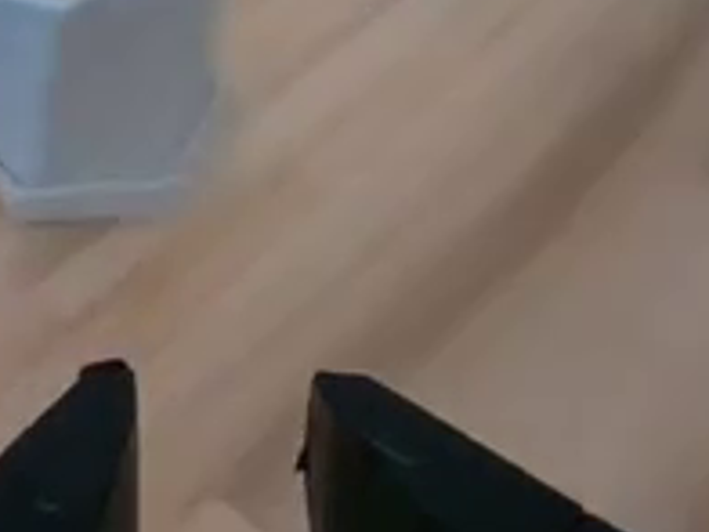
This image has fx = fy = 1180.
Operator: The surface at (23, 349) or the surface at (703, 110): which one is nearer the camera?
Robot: The surface at (23, 349)
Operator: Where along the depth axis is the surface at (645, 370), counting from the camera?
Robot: 49.3 centimeters
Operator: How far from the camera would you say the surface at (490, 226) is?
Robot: 53.1 centimeters
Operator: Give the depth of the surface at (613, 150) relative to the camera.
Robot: 56.7 centimeters
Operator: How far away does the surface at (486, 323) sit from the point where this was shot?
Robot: 49.9 centimeters
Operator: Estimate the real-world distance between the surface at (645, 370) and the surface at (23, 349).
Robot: 24.8 centimeters
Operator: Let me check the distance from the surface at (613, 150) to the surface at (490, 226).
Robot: 7.8 centimeters
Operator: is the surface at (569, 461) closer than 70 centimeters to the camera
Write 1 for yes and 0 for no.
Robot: 1
